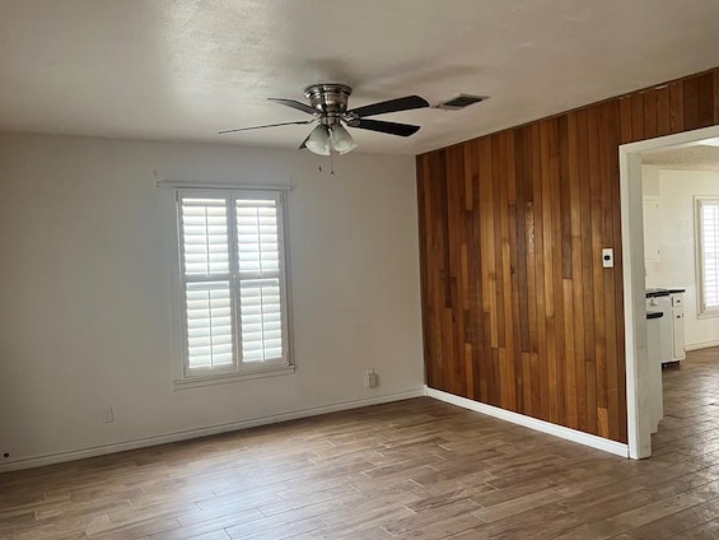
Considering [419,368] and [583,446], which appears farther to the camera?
[419,368]

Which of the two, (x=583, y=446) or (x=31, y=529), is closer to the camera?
(x=31, y=529)

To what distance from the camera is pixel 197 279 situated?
4980 millimetres

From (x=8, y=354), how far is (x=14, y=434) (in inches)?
23.2

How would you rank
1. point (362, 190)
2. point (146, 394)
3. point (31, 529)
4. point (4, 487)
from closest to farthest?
point (31, 529)
point (4, 487)
point (146, 394)
point (362, 190)

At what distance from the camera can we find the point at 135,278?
479cm

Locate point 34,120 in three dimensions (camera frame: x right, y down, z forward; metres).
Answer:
(-2.21, -1.02, 4.07)

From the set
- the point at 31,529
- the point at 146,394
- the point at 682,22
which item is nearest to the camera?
the point at 682,22

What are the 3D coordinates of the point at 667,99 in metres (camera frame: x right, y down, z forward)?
(1.92, -1.06, 3.71)

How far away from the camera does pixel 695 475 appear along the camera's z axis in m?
3.71

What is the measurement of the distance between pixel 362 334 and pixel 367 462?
1715 mm

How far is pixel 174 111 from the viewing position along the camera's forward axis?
3964 millimetres

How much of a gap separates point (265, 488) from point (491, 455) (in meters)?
1.61

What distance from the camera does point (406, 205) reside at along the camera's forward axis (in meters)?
6.04

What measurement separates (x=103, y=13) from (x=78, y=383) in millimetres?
3119

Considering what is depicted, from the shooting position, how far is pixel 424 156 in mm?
5965

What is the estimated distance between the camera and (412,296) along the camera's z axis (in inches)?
240

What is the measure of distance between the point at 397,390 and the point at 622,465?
248 cm

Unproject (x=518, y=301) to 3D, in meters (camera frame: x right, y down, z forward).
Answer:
(1.32, 0.26, 4.93)

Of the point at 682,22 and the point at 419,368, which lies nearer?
the point at 682,22

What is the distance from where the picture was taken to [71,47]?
2759 millimetres

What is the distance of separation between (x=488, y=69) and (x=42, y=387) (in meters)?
3.86

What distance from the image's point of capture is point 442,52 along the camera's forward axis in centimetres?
300
